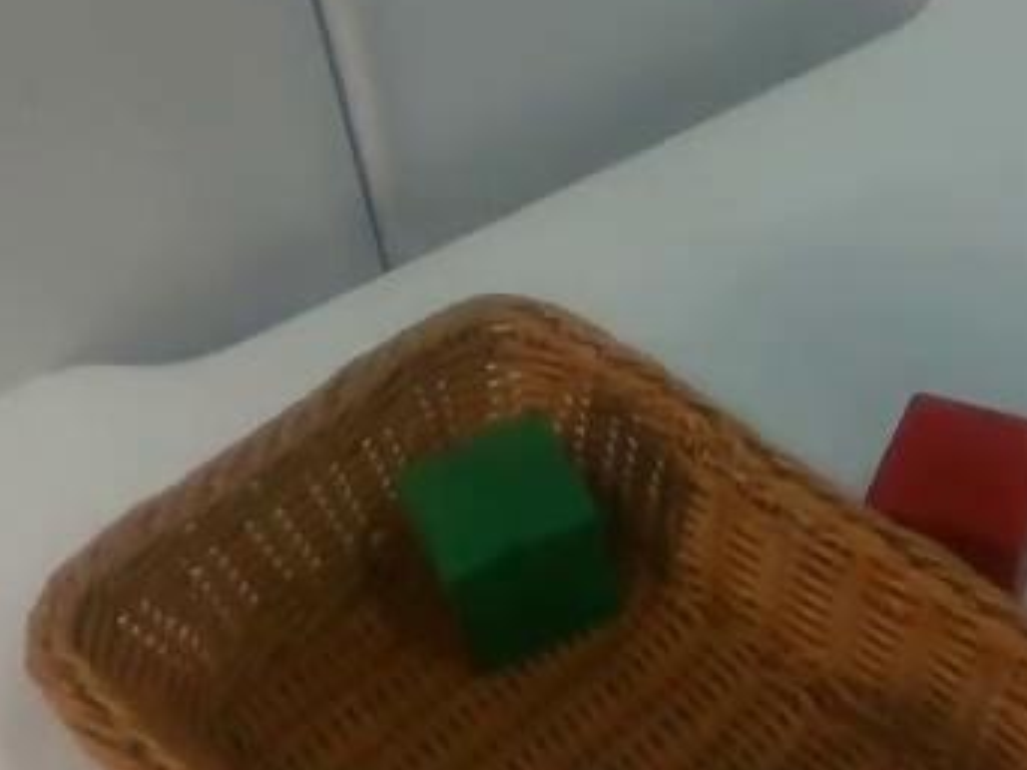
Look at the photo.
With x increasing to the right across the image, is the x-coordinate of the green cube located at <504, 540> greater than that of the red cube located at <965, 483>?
No.
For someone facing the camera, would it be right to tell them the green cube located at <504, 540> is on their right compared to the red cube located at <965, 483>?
Yes.
